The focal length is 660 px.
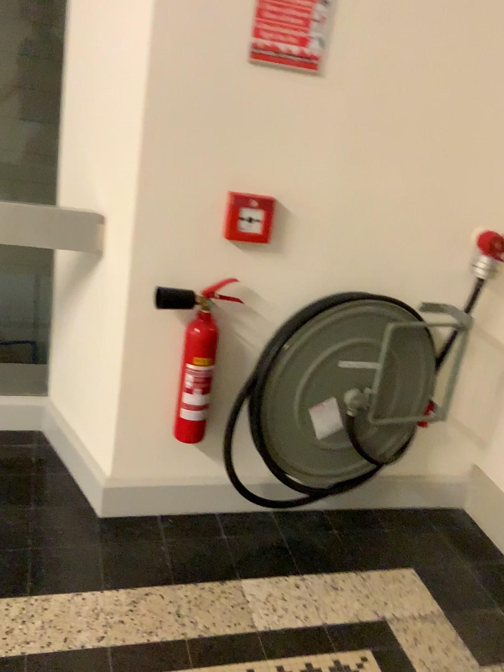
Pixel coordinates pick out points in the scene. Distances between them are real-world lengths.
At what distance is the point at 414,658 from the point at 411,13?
1.81 m

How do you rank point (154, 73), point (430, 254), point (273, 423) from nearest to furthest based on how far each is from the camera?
point (154, 73) → point (273, 423) → point (430, 254)

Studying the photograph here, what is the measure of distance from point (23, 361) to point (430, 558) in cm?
176

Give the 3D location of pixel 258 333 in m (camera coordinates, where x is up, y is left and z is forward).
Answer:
(0.01, -0.02, 2.11)

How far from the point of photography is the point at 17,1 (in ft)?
7.02

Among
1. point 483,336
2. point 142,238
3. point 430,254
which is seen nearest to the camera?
point 142,238

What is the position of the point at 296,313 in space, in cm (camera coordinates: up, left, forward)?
(7, -14, 205)

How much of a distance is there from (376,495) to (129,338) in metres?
1.13

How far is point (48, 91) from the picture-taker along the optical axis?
2240 mm

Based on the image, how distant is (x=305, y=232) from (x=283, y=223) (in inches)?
3.1

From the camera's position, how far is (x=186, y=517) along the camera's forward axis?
7.36 feet

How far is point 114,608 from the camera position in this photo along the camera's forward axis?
5.97 ft

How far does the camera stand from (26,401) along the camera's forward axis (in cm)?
263

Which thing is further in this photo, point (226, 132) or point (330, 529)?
point (330, 529)

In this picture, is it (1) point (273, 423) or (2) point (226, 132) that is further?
(1) point (273, 423)

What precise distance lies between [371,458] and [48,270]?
4.43 ft

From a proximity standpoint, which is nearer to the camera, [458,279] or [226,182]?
[226,182]

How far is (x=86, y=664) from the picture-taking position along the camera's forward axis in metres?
1.64

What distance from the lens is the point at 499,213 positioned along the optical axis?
219cm

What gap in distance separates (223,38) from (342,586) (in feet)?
5.35

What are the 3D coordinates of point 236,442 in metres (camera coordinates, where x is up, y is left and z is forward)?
(-0.37, 0.05, 2.27)

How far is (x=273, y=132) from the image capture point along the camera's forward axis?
6.27 feet

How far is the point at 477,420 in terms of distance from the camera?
2.47 meters
